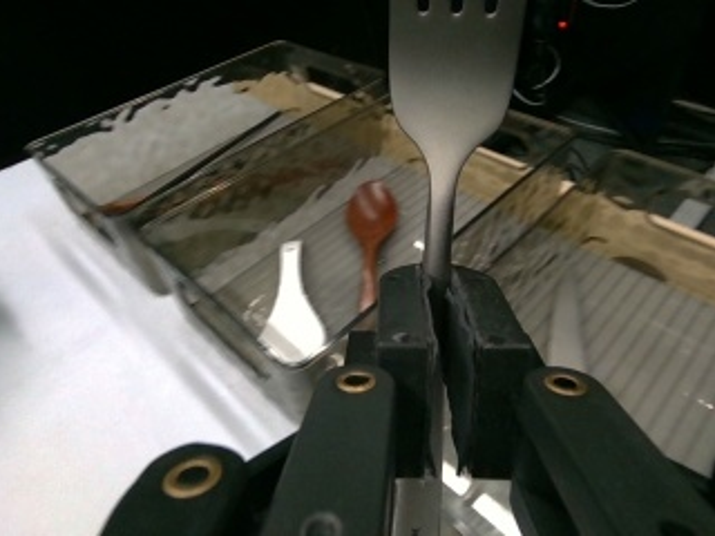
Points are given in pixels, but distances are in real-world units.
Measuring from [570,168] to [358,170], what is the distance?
0.576ft

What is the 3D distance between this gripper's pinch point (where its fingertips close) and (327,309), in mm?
230

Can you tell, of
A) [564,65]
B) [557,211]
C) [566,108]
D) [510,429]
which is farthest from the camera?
[566,108]

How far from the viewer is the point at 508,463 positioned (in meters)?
0.076

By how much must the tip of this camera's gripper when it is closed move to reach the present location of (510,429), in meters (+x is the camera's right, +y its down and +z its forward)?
(0.009, 0.017, -0.037)

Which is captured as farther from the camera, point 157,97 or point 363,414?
point 157,97

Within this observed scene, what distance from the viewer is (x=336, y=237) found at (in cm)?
39.1

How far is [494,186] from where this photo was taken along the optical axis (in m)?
0.399

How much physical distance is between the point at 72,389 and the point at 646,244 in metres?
0.395

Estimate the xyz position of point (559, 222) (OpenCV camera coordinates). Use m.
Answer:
(0.127, -0.029, 0.298)

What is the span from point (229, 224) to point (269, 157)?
0.059 m

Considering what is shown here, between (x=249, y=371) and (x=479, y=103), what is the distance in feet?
0.779

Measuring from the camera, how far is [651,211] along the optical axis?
31.6 cm

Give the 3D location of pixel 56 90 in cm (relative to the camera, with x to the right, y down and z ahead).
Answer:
(-35.6, -21.1, 59.1)

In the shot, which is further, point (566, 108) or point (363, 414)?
point (566, 108)

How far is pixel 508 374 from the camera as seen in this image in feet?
0.239

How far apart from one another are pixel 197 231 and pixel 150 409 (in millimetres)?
124

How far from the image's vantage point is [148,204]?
323 mm

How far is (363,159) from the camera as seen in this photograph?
43.1 cm

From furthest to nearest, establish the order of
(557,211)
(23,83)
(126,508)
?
(23,83) → (557,211) → (126,508)

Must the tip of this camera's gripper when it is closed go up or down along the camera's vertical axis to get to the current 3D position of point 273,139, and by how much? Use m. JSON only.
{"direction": "up", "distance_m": 0.105}

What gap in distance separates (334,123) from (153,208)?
0.526 ft

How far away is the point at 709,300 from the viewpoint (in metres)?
0.307

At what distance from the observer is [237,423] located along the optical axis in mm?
284

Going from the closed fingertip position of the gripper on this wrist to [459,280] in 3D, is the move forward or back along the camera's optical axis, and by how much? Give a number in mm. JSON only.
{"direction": "back", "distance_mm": 17}

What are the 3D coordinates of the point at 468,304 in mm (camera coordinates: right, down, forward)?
(20, 7, 86)

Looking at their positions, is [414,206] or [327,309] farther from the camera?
[414,206]
